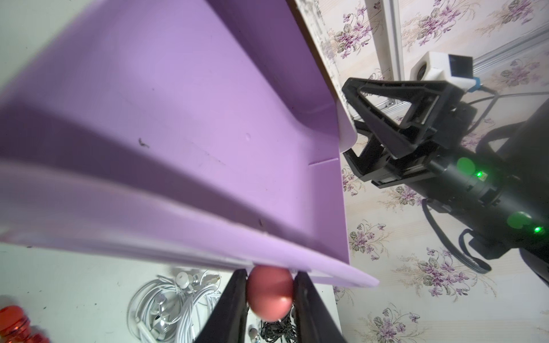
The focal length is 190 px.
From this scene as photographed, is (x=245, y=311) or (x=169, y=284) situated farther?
(x=169, y=284)

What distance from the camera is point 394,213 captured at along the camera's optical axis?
0.641 m

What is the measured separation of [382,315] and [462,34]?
2.632 feet

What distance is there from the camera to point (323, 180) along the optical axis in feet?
0.594

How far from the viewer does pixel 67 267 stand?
15.5cm

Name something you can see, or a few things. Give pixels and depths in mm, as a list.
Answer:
- knob (268, 296): 85 mm

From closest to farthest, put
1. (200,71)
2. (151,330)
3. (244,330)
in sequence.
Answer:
(244,330)
(200,71)
(151,330)

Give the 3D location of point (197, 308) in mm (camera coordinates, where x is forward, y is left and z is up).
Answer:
(226, 86, -153)

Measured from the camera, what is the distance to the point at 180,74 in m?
0.092

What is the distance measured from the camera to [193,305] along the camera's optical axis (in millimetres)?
208

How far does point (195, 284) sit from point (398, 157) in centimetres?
25.9

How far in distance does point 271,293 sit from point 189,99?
93mm

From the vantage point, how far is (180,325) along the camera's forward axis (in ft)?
0.634

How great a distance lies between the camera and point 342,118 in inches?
7.04

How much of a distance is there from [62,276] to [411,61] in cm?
86.4

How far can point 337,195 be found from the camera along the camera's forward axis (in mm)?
171

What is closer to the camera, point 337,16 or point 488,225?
point 488,225

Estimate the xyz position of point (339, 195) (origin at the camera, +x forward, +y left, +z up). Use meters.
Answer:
(0.171, -0.061, -0.022)
